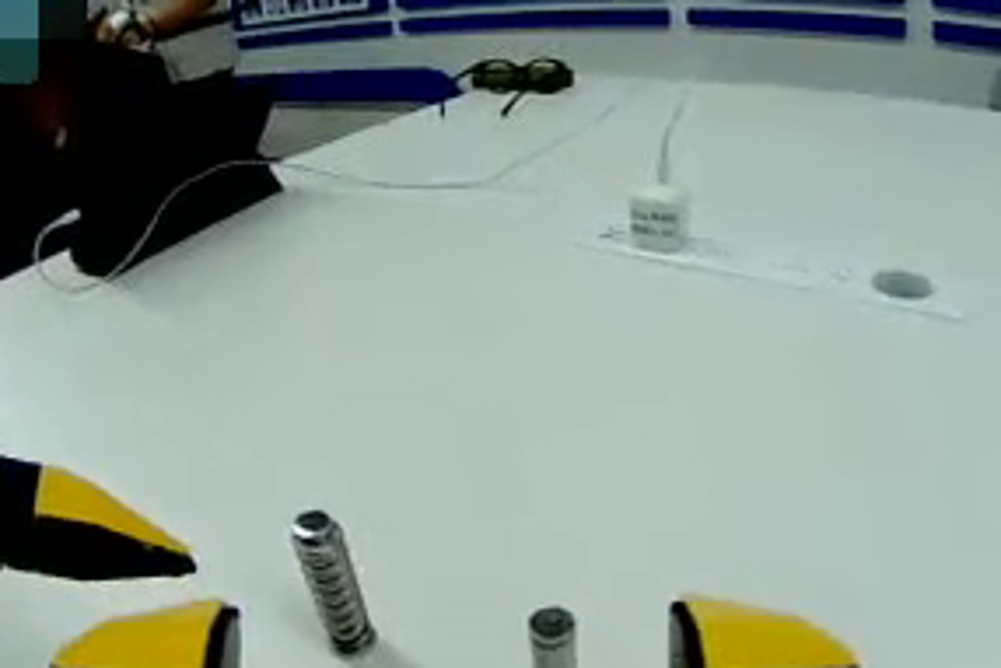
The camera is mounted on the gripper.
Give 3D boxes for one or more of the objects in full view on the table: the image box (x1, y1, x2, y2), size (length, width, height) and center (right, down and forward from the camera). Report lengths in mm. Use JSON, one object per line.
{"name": "metal spring", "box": [290, 511, 374, 654], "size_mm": [16, 6, 57], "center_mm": [-51, 84, 222]}

